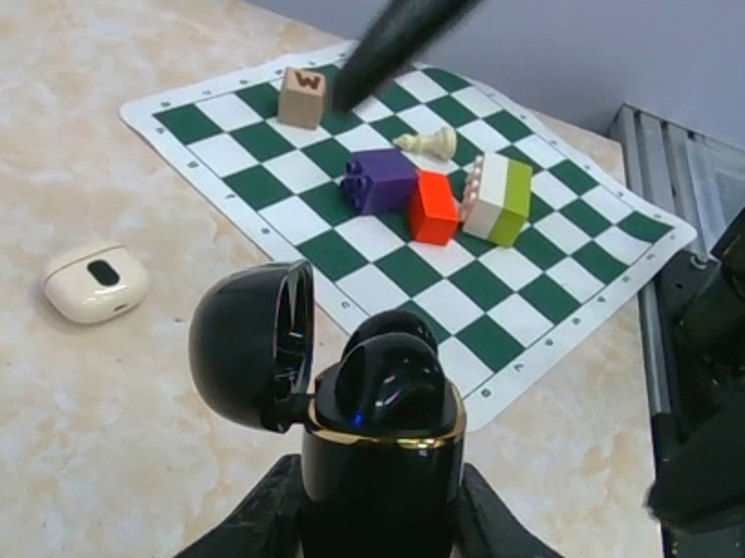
Q: What width must the gripper clear to close on the green-white block at pixel [496, 198]? Answer in a sentence.
A: From the image, the width of the green-white block at pixel [496, 198] is estimated at 0.048 meters.
Q: For the rounded black earbud and the red block at pixel [432, 207], whose distance to the camera is larger? Answer in a sentence.
A: Of the rounded black earbud and the red block at pixel [432, 207], the more distant from the viewpoint is the red block.
Q: which of the small cream case at pixel [94, 282] and the green checkered mat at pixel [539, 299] does the camera see from farther away
Answer in a sentence.
A: Seen from the camera, of the small cream case at pixel [94, 282] and the green checkered mat the further one is the green checkered mat.
Q: Distance of the wooden cube at pixel [302, 97] relative to the purple block at pixel [377, 180]? Answer in a sentence.
A: The distance separating the purple block at pixel [377, 180] and the wooden cube is roughly 0.105 meters.
Q: Measure the small cream case at pixel [94, 282] to the red block at pixel [432, 207], straight line. Answer in a sentence.
A: The distance from the small cream case at pixel [94, 282] to the red block at pixel [432, 207] is 0.235 meters.
